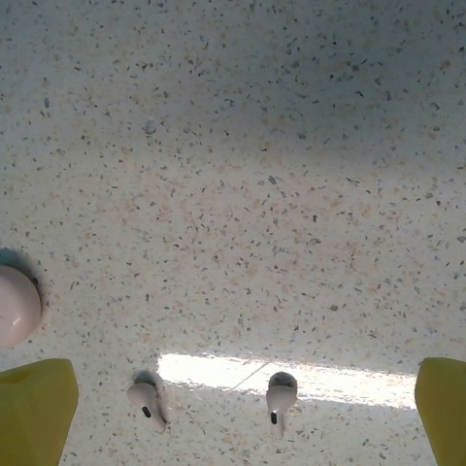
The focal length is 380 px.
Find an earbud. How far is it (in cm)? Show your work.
Pixel: (282, 397)
Edge pixels: (281, 385), (281, 438)
Apparent size = 438 - 385 = 53 px
Actual size ≈ 3.0 cm
Depth = focal length * actual size / apparent size = 380 * 3.0 / 53 = 21.5 cm
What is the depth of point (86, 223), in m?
0.219
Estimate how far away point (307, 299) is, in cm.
20.1
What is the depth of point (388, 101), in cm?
18.3
